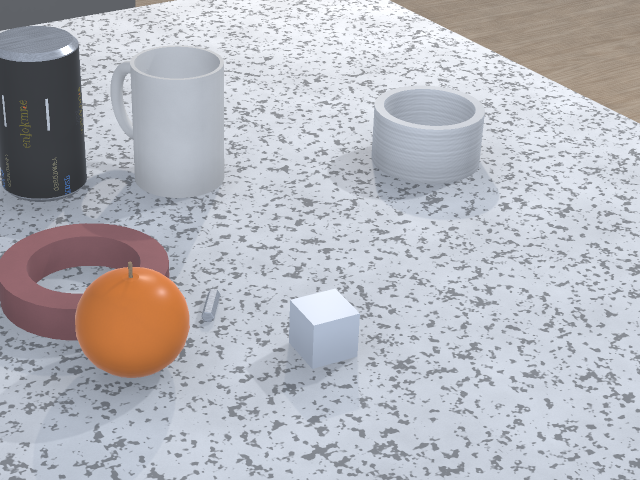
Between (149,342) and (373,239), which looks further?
(373,239)

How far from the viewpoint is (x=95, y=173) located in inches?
40.71

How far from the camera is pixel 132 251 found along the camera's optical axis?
88.5cm

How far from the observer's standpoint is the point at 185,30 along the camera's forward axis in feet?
4.355

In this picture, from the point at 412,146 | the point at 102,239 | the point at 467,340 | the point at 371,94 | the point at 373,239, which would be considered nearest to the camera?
the point at 467,340

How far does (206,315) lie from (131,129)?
25.4 cm

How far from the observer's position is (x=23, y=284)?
0.837 m

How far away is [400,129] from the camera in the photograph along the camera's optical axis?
1.024 metres

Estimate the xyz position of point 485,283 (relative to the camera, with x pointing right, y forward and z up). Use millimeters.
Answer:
(117, 905, -31)

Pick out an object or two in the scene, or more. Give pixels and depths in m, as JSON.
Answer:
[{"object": "can", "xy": [41, 114], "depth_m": 0.949}]

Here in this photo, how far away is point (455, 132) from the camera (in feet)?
3.348

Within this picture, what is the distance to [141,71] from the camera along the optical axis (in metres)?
1.003

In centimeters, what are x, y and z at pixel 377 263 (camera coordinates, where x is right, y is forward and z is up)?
(4.2, 92.4, -1.7)

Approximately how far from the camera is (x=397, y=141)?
1.031 m

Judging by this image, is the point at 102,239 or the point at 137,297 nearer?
the point at 137,297

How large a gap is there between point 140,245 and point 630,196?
40.4 centimetres

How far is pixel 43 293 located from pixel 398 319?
0.772 ft

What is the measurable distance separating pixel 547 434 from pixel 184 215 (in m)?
0.351
